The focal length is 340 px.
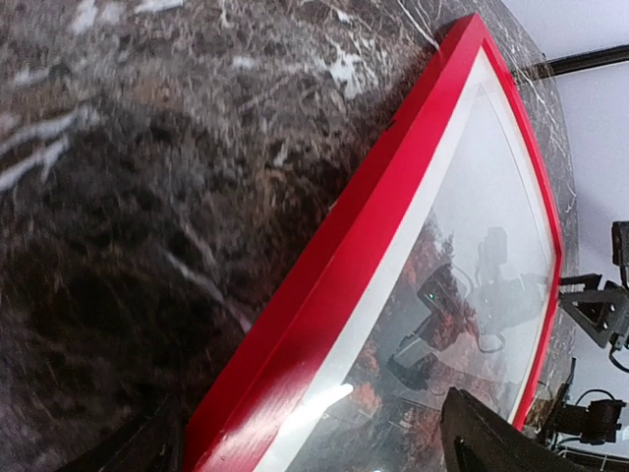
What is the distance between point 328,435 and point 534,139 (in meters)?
0.34

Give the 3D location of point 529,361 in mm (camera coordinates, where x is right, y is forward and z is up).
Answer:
(248, 300, -138)

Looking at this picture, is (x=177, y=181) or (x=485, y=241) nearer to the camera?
(x=177, y=181)

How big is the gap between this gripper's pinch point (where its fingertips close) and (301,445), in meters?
0.04

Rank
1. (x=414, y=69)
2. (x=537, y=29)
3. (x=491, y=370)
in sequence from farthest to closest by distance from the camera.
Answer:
(x=537, y=29) > (x=491, y=370) > (x=414, y=69)

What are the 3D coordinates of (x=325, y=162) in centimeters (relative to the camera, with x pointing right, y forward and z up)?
(0.8, 14.0, 3.1)

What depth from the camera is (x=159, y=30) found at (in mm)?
97

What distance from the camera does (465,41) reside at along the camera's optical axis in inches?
7.85

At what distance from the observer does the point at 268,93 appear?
0.12 meters

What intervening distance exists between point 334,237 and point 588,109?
33.47 inches

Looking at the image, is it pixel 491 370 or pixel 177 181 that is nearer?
pixel 177 181

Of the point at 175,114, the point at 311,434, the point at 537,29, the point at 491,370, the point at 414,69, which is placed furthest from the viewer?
the point at 537,29

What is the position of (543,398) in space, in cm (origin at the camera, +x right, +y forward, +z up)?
(37.8, 40.2, -25.7)

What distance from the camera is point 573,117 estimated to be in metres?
0.60

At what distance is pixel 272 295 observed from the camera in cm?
12.3

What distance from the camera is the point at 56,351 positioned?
0.255 ft

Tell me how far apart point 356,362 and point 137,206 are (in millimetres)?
107

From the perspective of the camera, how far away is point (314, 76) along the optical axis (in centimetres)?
13.8

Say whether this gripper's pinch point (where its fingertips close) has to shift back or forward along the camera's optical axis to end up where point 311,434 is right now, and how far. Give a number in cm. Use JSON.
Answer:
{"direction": "forward", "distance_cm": 3.0}

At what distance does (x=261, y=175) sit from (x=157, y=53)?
59 mm

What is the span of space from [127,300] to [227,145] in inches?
2.45

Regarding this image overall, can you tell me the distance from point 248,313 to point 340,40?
5.30 inches

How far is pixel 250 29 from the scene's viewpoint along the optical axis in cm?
11.9

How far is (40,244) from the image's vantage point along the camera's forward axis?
0.252ft

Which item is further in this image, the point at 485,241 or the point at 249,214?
the point at 485,241

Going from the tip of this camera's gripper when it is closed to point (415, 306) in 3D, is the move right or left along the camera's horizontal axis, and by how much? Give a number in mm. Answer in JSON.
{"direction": "right", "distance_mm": 54}

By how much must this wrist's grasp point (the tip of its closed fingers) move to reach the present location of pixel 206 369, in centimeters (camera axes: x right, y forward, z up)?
(-3.7, 1.4, 0.9)
